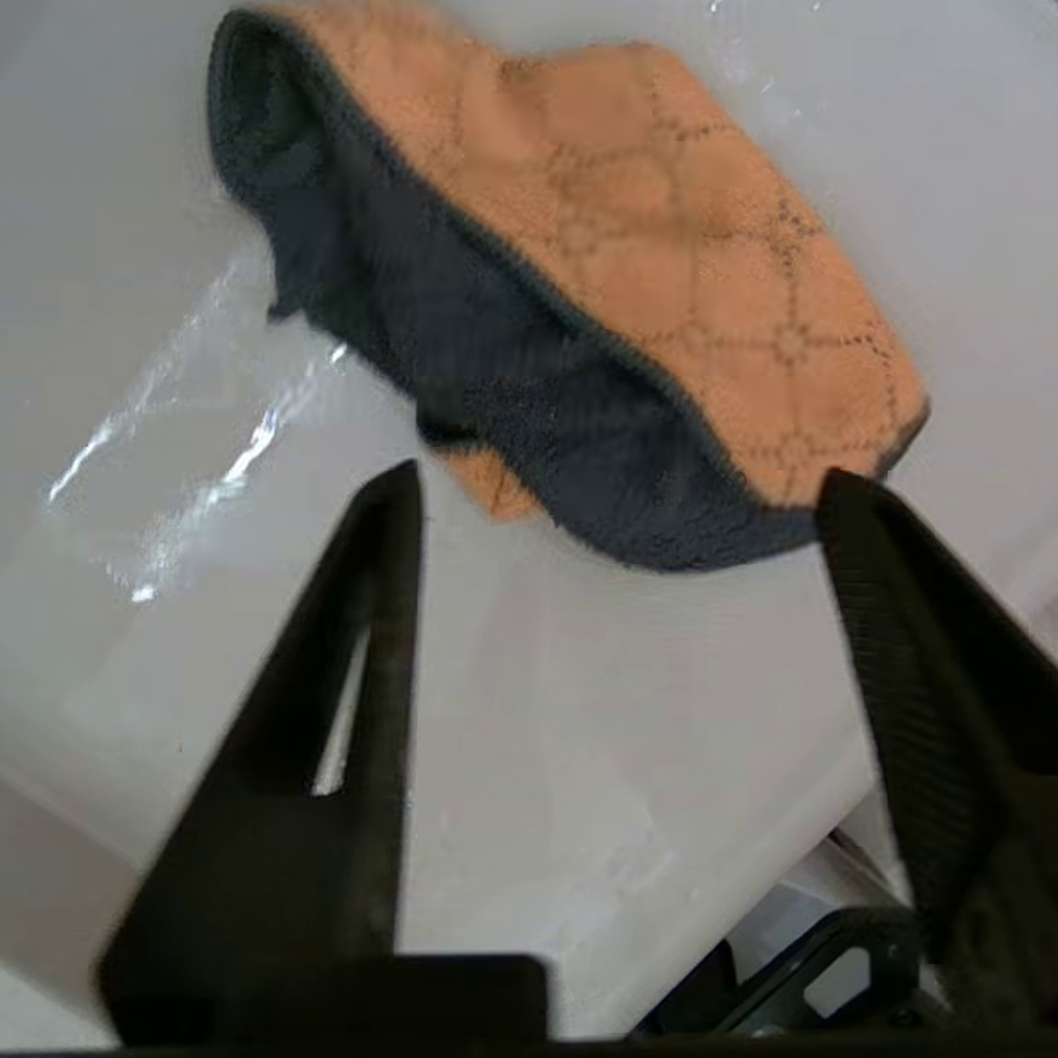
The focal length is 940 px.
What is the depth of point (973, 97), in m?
0.26
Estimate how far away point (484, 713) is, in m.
0.30
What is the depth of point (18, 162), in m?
0.26
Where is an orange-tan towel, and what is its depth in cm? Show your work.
Location: (548, 240)
Opposite edges: (414, 397), (702, 85)
Size in the image = sqrt((702 - 414)^2 + (397 - 85)^2) = 425 px
Real size ≈ 11.3 cm
Depth = focal length * real size / size in the image = 940 * 11.3 / 425 = 25.0 cm
